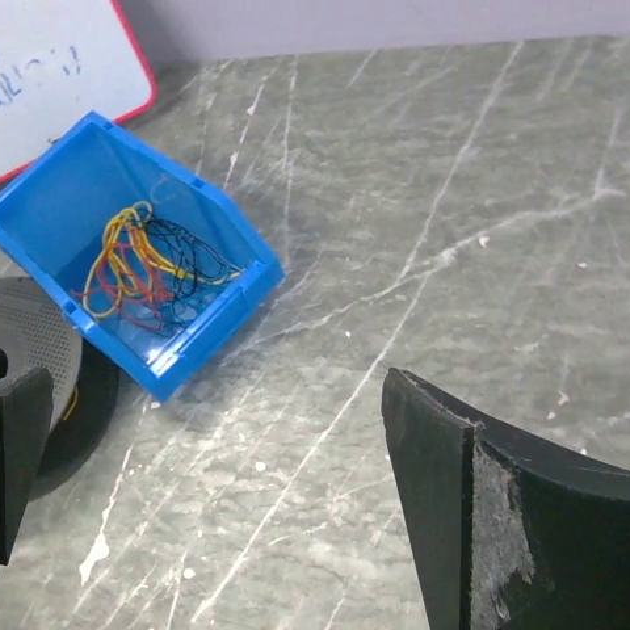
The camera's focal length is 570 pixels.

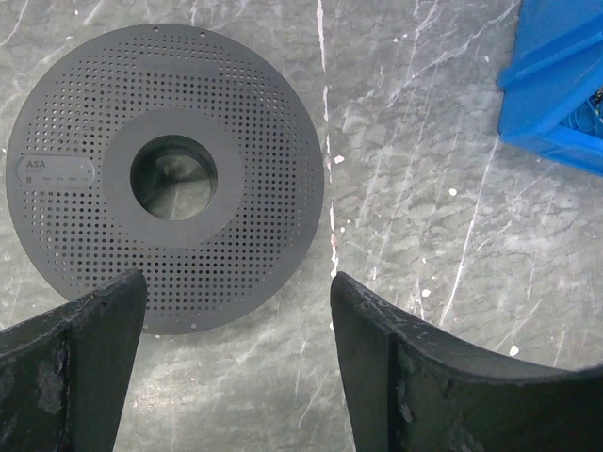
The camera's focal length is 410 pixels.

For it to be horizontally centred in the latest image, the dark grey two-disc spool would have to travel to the right.
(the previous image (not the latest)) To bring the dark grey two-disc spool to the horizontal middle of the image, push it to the right.
